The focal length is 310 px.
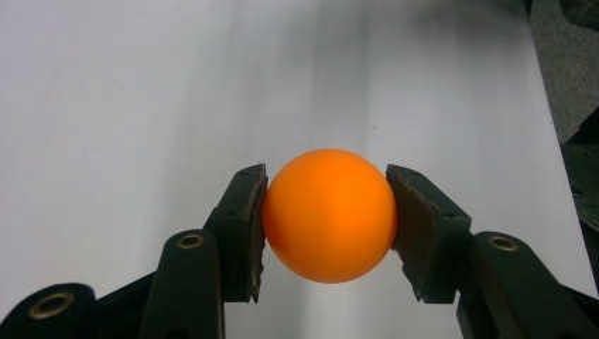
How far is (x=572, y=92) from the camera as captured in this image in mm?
852

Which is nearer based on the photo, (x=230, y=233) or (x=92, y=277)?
(x=230, y=233)

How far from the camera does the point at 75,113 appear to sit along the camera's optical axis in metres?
0.252

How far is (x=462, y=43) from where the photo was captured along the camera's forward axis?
9.37 inches

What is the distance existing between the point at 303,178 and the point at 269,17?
23.6 cm

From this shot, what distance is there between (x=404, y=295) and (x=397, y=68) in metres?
0.163

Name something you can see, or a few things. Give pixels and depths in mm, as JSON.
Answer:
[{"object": "bench", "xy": [141, 91], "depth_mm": 253}, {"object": "orange ball", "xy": [329, 215], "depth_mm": 69}]

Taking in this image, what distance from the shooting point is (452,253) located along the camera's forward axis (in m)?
0.065

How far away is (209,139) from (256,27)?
109 mm

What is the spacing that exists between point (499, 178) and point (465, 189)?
0.078 feet

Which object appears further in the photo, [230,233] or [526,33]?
[526,33]

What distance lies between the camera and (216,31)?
10.50 inches

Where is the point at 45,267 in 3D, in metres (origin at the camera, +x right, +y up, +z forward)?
(-0.175, -0.068, 0.210)

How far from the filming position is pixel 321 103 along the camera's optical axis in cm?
23.2

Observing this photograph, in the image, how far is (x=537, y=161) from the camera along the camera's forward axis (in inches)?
7.92

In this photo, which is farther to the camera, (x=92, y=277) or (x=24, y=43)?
(x=24, y=43)

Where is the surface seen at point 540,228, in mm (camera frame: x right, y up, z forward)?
(148, -36, 187)

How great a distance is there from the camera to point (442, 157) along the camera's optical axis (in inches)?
8.21
